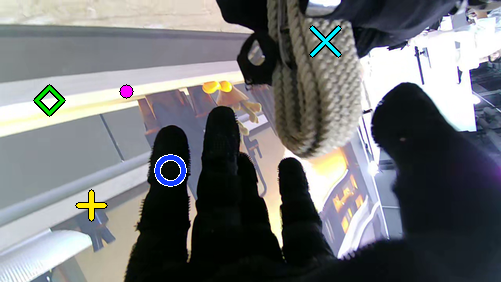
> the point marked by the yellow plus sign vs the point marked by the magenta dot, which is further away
That would be the point marked by the magenta dot.
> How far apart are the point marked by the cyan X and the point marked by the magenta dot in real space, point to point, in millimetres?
Around 388 mm.
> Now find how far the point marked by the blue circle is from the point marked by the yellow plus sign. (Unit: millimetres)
It comes to 295 mm.
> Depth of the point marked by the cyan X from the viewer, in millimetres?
95 mm.
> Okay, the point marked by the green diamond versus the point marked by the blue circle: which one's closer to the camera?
The point marked by the blue circle, it seems.
